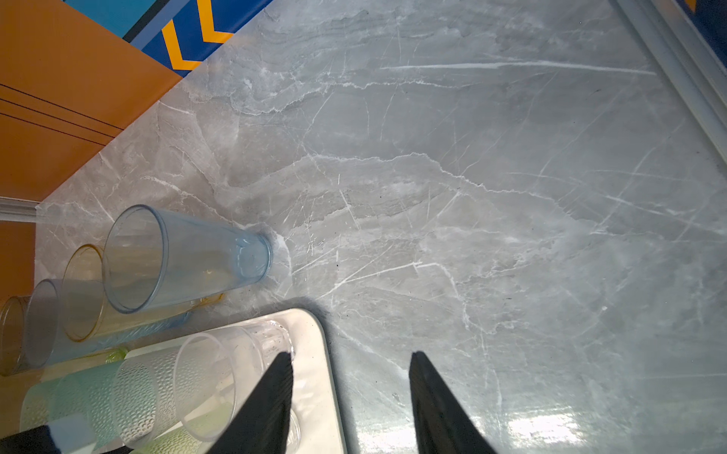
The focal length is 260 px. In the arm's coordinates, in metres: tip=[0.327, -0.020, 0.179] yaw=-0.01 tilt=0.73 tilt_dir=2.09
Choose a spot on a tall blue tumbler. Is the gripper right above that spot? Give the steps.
Tall blue tumbler: pixel (175, 259)
Spot straight below the gripper: (424, 300)
Gap right in the image ≈ -0.170 m
Gap up in the image ≈ 0.037 m
Image right, in the arm's axes = (cos(yaw), sin(yaw)) = (cos(-0.01), sin(-0.01)) = (1.000, -0.010)
Image up, in the arm's axes = (-sin(yaw), cos(yaw)) = (0.010, 1.000)
Move = gap right * image right + gap up * image up = -0.170 * (1.000, -0.010) + 0.037 * (0.010, 1.000) = (-0.170, 0.039) m
Goal = tip + move = (0.327, -0.020) + (-0.170, 0.039) = (0.157, 0.019) m
Distance to move = sqrt((-0.170)^2 + 0.039^2) = 0.174 m
Lined up (within 0.02 m)? 0.174 >= 0.02, so no
